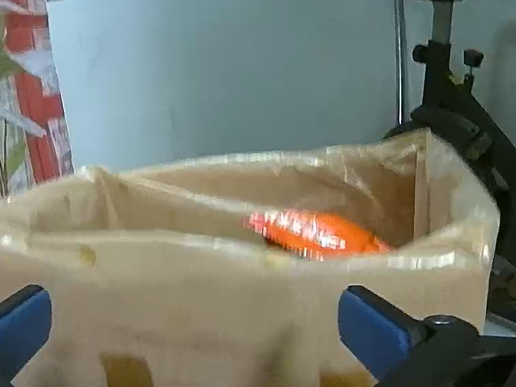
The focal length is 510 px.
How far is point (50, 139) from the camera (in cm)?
89.5
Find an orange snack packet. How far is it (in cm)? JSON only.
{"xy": [315, 231], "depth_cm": 31.7}
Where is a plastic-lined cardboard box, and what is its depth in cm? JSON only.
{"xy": [223, 316], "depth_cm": 21.4}
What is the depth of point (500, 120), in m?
1.293
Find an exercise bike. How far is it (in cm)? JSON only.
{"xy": [505, 158], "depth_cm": 105.3}
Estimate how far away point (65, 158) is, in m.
0.930
